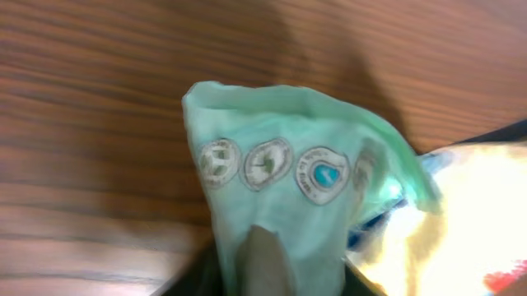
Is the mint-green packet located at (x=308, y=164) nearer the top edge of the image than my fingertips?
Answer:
yes
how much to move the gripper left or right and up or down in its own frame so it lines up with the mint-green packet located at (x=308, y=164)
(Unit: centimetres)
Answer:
right 1.8cm, up 2.0cm
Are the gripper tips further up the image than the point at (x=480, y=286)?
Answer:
yes
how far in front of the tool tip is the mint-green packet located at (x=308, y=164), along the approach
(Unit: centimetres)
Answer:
approx. 2.1cm
